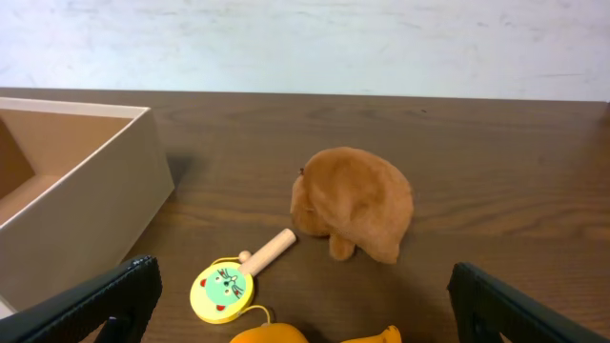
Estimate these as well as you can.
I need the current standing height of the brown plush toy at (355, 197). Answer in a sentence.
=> As it sits, the brown plush toy at (355, 197) is 86 mm tall.
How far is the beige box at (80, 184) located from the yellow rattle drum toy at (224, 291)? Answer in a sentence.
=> Going straight from the beige box at (80, 184) to the yellow rattle drum toy at (224, 291) covers 134 mm.
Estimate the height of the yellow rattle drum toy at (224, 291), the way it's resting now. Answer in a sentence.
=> In this pose, the height of the yellow rattle drum toy at (224, 291) is 15 mm.
